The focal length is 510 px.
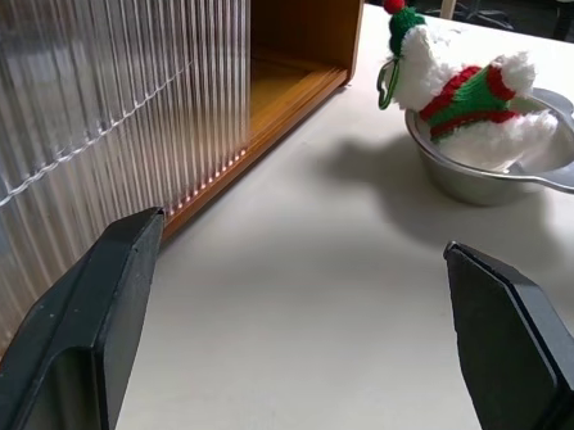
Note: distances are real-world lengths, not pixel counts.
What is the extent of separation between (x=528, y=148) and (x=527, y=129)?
0.013 meters

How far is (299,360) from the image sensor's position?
0.227m

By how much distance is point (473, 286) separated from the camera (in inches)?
3.83

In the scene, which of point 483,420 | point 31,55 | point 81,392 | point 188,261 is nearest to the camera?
point 81,392

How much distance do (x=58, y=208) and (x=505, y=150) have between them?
257 millimetres

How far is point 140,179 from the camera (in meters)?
0.237

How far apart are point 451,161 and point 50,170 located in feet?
0.721

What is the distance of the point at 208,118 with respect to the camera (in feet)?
0.890

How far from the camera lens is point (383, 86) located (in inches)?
13.95

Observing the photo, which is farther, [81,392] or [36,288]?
[36,288]

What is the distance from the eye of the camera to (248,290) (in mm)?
257

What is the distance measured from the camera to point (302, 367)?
22.3cm

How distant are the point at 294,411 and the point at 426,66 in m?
0.221

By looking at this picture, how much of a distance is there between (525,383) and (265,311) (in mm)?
178

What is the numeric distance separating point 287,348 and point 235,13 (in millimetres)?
171

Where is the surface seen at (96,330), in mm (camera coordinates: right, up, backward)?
(-25, -15, -67)

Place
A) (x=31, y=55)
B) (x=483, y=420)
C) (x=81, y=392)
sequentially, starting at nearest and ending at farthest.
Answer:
(x=81, y=392) < (x=483, y=420) < (x=31, y=55)

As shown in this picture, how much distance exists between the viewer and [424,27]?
0.317 metres

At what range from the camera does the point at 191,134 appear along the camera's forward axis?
0.861 ft

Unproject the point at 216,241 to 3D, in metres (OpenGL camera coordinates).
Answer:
(-0.040, -0.015, -0.284)

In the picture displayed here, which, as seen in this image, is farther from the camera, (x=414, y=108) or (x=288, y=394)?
(x=414, y=108)

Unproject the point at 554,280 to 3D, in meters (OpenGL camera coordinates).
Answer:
(0.144, -0.036, -0.275)

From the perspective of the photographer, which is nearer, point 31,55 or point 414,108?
point 31,55
